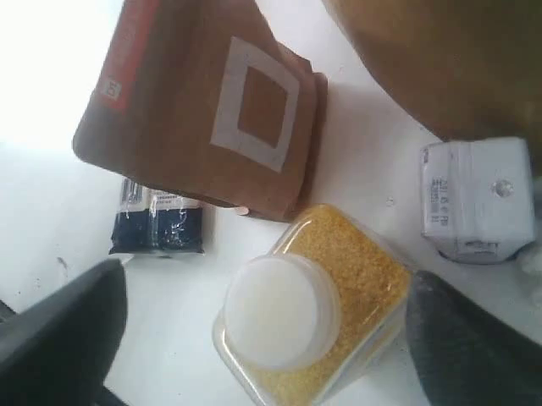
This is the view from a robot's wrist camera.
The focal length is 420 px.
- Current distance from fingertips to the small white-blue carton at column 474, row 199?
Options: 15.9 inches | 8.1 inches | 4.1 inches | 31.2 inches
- 4.1 inches
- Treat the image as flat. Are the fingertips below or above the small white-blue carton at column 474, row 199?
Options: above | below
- below
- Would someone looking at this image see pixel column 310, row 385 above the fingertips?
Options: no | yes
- no
